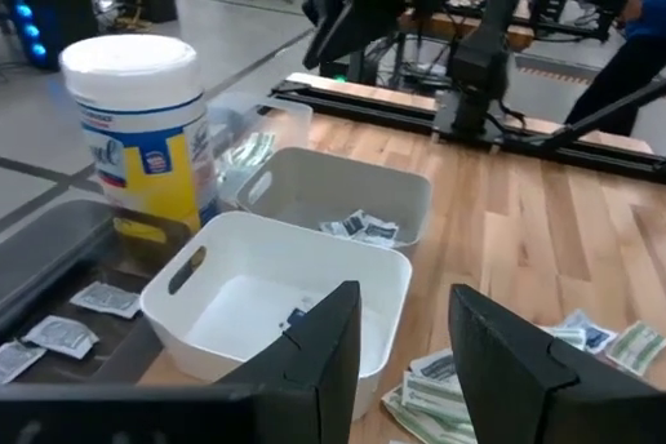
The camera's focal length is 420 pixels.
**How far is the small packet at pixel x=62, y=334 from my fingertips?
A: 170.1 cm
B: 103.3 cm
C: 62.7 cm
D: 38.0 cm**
D

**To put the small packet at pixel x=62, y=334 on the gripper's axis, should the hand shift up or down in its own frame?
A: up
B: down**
B

